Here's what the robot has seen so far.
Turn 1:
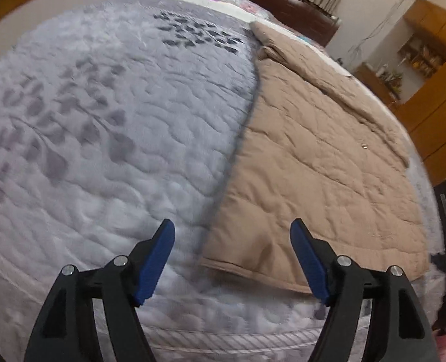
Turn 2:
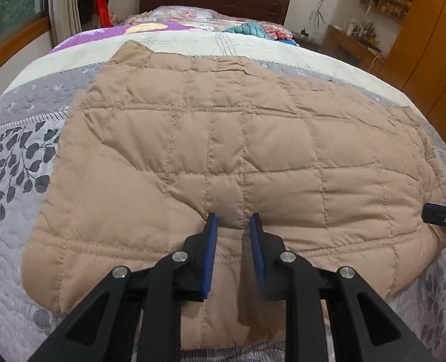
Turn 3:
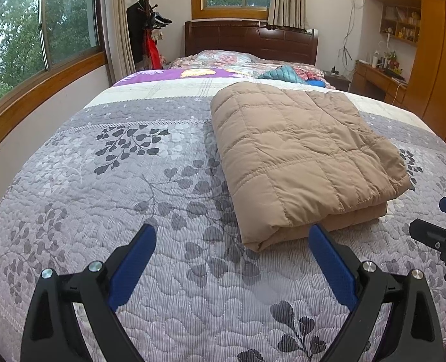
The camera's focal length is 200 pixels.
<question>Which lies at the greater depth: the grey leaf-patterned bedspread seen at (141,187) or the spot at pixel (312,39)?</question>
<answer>the spot at pixel (312,39)</answer>
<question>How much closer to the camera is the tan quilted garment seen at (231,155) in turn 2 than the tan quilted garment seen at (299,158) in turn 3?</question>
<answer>2.4in</answer>
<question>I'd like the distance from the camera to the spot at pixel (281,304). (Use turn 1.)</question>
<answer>5.3in</answer>
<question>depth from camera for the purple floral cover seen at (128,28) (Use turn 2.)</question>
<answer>22.9in</answer>
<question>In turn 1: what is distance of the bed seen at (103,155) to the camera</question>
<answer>5.3in</answer>
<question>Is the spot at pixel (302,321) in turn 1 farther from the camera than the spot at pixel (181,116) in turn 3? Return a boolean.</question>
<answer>false</answer>
